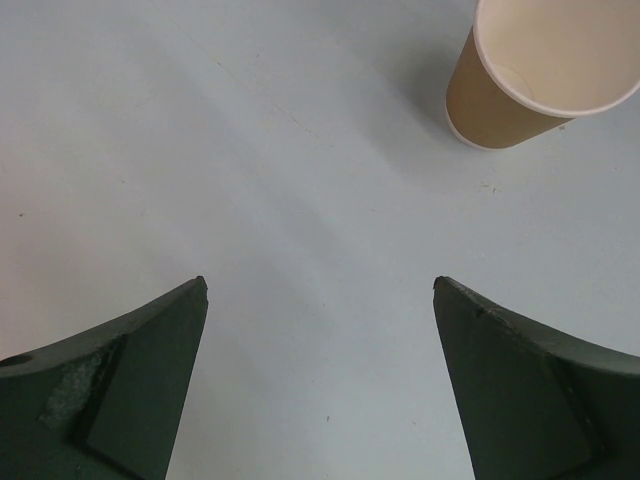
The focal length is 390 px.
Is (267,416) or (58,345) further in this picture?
(267,416)

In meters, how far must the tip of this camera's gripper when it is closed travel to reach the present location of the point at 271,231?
0.122

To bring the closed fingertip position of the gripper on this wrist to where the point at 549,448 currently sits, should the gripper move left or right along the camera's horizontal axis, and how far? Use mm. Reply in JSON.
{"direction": "right", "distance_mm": 46}

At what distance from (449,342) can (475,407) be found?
0.026 m

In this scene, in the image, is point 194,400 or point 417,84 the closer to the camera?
point 194,400

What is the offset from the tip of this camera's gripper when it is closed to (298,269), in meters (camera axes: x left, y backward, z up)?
(0.015, -0.111, 0.000)

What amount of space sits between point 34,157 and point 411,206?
26.3 centimetres

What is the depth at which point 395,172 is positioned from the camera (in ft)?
0.881

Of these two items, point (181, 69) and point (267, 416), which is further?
point (181, 69)

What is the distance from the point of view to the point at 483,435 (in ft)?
0.347

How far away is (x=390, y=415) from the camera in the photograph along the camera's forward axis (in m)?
0.251

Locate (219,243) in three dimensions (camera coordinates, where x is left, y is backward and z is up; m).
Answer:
(0.070, -0.263, 0.000)

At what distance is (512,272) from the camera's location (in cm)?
26.1

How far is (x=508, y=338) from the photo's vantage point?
0.298 feet

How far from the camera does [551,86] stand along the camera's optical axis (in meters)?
0.251

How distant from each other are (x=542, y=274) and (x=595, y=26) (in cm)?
14.8

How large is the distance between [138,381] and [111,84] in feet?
0.835

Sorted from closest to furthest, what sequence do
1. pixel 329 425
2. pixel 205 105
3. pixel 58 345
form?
pixel 58 345 < pixel 329 425 < pixel 205 105

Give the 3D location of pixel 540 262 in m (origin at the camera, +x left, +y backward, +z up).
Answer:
(-0.147, -0.262, -0.013)

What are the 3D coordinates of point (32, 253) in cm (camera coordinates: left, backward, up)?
(19.7, -26.2, -0.7)

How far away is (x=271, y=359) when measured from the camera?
0.835 feet

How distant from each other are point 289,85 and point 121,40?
0.127m

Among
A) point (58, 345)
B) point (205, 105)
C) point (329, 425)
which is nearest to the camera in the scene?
point (58, 345)

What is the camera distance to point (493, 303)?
11.5cm

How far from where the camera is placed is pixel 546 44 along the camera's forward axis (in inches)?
9.44

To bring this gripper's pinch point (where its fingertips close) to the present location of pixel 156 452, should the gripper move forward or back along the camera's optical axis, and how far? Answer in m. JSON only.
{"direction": "back", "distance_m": 0.044}
